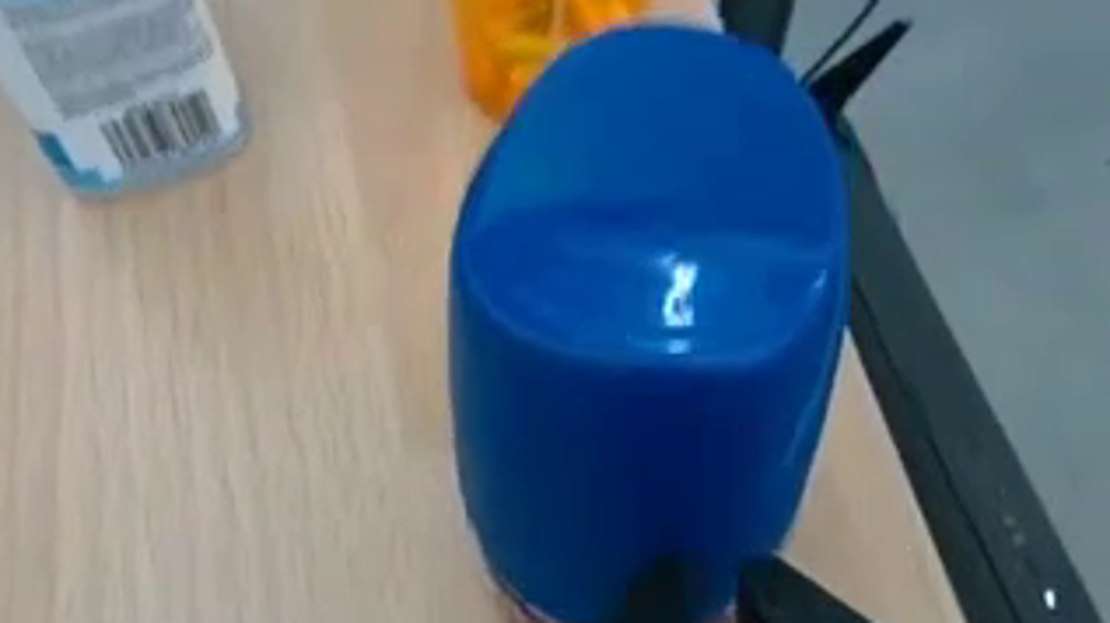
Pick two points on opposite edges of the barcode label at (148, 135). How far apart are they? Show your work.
Actual size ≈ 1.8 cm
Endpoints: (110, 146), (211, 117)
Size in the image = sqrt((211 - 110)^2 + (146 - 117)^2) = 105 px
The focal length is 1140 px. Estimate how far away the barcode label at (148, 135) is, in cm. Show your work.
Depth = focal length * actual size / size in the image = 1140 * 1.8 / 105 = 19.5 cm
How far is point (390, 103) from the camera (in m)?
0.233
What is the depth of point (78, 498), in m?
0.193
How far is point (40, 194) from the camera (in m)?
0.220
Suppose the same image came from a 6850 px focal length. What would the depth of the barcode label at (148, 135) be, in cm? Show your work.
Depth = focal length * actual size / size in the image = 6850 * 1.8 / 105 = 117.4 cm
